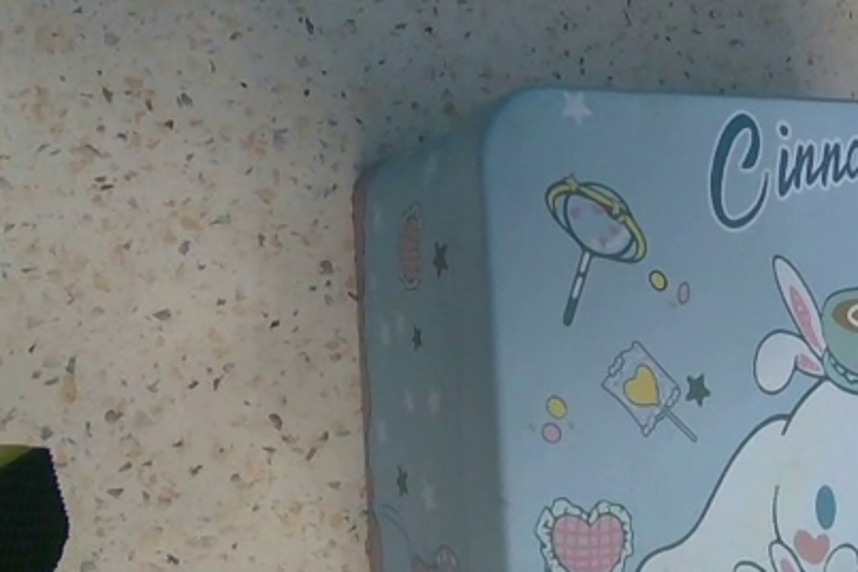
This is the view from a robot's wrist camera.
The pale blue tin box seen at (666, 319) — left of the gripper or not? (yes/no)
no
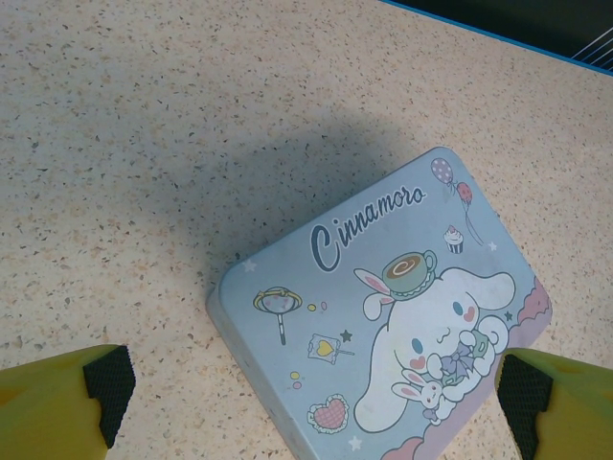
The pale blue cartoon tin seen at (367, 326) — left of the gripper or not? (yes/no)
no
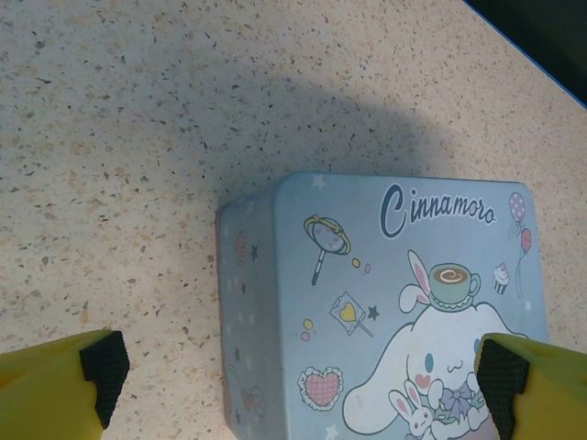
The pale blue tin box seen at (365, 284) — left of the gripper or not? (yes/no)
no
